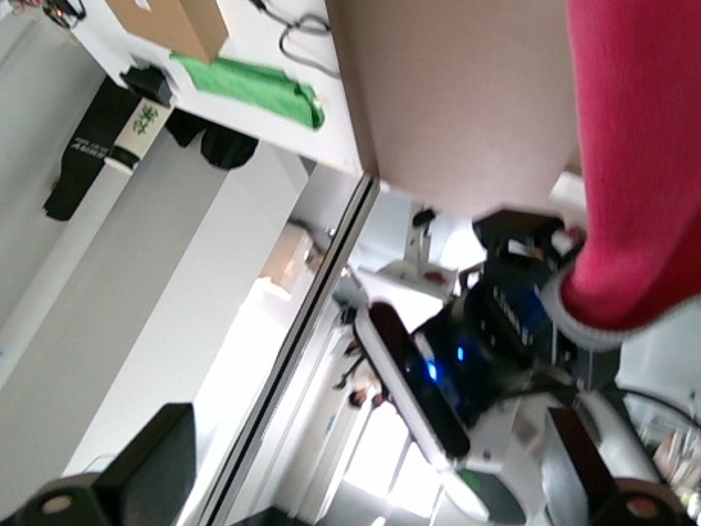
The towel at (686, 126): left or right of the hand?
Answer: right
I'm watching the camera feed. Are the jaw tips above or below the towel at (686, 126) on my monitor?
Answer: below
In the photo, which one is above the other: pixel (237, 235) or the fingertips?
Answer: pixel (237, 235)
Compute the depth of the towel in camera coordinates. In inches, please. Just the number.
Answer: 14
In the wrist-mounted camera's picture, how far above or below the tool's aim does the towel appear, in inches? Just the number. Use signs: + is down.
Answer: -3
